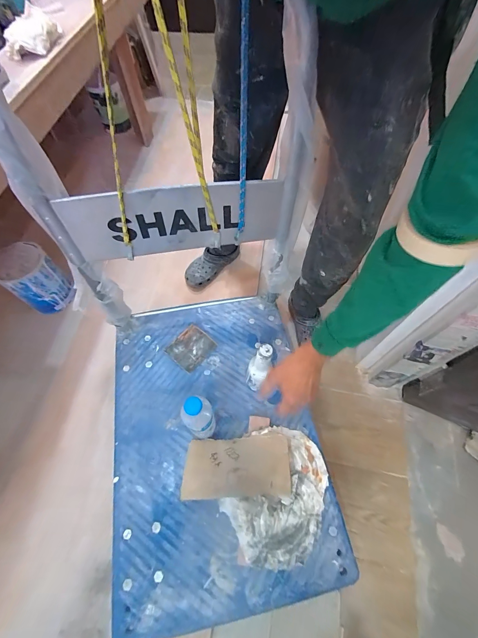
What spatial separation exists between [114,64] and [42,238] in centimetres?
97.4

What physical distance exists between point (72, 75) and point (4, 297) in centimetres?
86.0

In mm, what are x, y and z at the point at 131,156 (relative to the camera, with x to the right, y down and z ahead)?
(-604, -912, 1567)

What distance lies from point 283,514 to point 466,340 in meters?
0.513

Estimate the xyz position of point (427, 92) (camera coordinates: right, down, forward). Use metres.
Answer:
(0.263, -0.315, 0.389)

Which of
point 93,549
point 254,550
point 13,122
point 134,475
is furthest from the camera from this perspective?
point 93,549

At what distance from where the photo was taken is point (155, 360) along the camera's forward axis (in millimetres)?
765

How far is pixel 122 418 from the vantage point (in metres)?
0.691

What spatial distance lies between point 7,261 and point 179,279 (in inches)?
21.29

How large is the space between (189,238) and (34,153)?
0.264 metres

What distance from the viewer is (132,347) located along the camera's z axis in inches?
30.71

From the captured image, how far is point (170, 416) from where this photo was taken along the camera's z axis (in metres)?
0.695

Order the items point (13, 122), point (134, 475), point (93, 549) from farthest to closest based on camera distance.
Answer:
point (93, 549) → point (134, 475) → point (13, 122)

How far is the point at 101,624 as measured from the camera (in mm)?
637

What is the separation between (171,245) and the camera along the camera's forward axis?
22.51 inches

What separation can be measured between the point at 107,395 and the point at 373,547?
2.758 ft

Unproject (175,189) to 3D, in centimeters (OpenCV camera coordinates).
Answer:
(-11.0, -22.2, 47.9)

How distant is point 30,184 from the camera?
0.418m

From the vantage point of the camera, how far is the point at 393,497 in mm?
748

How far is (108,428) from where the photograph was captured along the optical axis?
0.846m

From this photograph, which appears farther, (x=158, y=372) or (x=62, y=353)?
(x=62, y=353)

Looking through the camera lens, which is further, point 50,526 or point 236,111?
point 50,526

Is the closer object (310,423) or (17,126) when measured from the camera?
(17,126)
